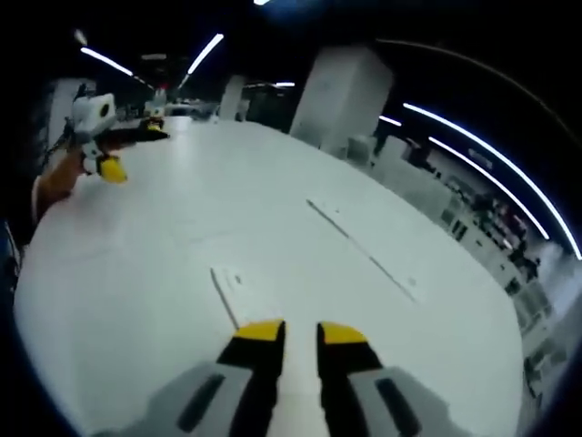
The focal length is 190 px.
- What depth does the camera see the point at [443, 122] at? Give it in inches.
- About 109.8 inches from the camera.
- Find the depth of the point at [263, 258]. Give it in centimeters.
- 22.1 centimeters or so.
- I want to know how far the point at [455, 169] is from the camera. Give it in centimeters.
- Around 299.6 centimeters.
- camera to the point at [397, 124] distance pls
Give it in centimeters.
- 353.5 centimeters from the camera.
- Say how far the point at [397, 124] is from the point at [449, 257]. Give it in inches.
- Best guess: 175.7 inches.
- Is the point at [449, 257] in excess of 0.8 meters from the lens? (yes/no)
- No
